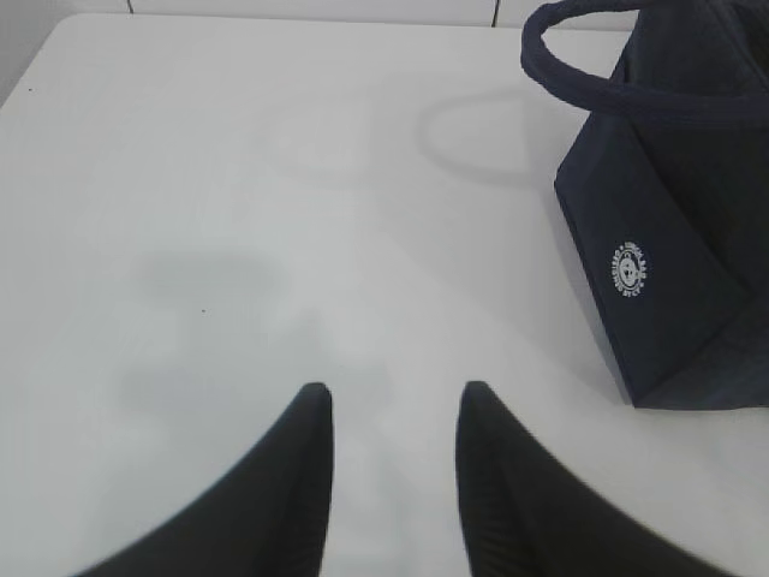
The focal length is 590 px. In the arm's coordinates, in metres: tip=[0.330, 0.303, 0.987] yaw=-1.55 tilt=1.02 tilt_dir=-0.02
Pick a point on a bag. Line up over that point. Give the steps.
Bag: at (673, 239)
Going straight down, the gripper lands at: (364, 574)
Error right in the picture: about 0.119 m
Error up in the picture: about 0.111 m
Picture right, in the arm's axes = (cos(yaw), sin(yaw)) = (cos(-1.55), sin(-1.55)) = (0.021, -1.000)
Picture up, in the arm's axes = (-sin(yaw), cos(yaw)) = (1.000, 0.021)
Move = error right * picture right + error up * picture up = 0.119 * (0.021, -1.000) + 0.111 * (1.000, 0.021) = (0.113, -0.117) m
Goal = tip + move = (0.330, 0.303) + (0.113, -0.117) = (0.443, 0.186) m
Length of the move = sqrt(0.113^2 + (-0.117)^2) = 0.163 m
Already lined up (within 0.02 m)? 0.163 >= 0.02, so no
